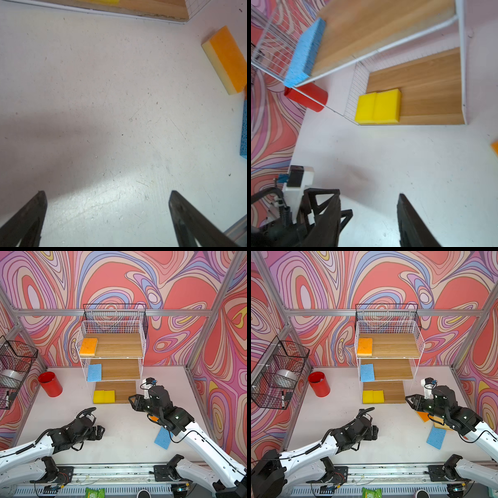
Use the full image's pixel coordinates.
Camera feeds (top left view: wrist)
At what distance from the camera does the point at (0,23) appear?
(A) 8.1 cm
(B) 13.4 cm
(B)
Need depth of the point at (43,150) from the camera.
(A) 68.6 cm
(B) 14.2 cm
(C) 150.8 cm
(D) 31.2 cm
(B)
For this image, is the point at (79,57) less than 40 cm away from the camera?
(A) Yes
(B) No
(A)
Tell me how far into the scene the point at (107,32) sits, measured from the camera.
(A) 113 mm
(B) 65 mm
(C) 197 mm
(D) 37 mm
(C)
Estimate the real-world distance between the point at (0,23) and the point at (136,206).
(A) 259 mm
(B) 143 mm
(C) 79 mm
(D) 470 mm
(A)
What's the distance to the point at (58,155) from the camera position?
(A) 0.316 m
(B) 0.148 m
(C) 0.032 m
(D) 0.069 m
(B)
